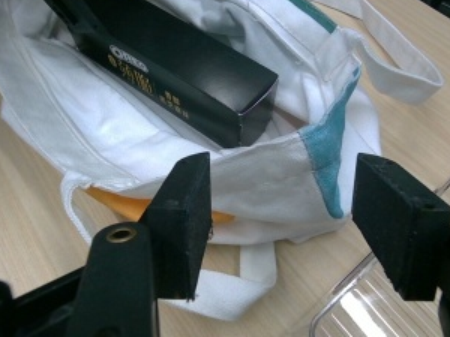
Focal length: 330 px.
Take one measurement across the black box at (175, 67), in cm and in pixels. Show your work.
Real span ≈ 14.4 cm
Endpoints: (101, 25), (267, 120)
Span in the image = √((267 - 101)² + (120 - 25)²) = 191 px
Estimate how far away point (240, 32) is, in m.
0.27
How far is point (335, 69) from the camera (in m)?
0.22
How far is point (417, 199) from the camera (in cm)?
7.3
